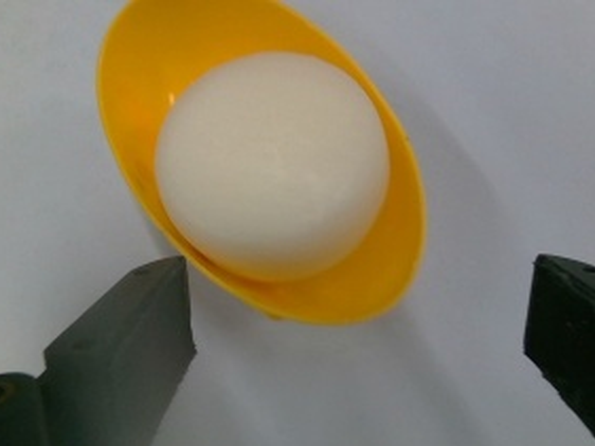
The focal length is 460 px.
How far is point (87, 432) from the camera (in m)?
0.066
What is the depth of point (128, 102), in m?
0.147
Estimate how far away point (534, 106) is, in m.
0.189
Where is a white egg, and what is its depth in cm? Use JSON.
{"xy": [272, 163], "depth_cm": 12.0}
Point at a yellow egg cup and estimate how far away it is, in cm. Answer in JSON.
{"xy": [172, 36], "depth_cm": 15.2}
